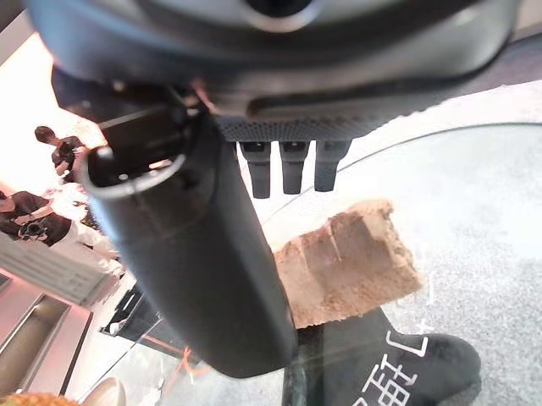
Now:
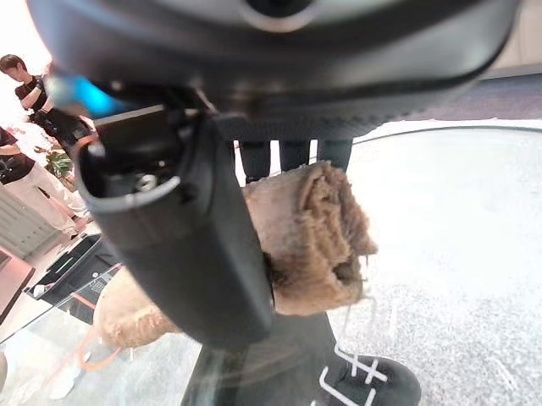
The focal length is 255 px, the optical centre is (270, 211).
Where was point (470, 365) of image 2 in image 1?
[524, 328]
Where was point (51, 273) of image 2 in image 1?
[119, 311]
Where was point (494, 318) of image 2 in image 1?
[538, 279]
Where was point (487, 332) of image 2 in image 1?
[534, 294]
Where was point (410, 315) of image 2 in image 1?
[457, 292]
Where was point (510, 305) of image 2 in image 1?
out of view
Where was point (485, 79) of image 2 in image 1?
hidden
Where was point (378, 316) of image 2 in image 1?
[426, 298]
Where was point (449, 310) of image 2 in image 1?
[493, 281]
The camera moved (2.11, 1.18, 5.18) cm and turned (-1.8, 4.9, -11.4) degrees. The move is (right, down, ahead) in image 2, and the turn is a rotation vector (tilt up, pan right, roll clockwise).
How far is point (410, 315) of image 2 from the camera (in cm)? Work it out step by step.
Match in image 1: (457, 292)
Lens distortion: small
Corrected for the turn = (457, 292) rotated by (1.8, -4.9, 11.4) degrees = (406, 310)
Parallax in y = 310 - 315 = -5 px, too small to triangulate
Depth by eye ≈ 44.9 cm
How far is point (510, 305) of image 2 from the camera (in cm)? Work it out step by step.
Match in image 1: out of view, so can't triangulate
Depth by eye ≈ 38.6 cm
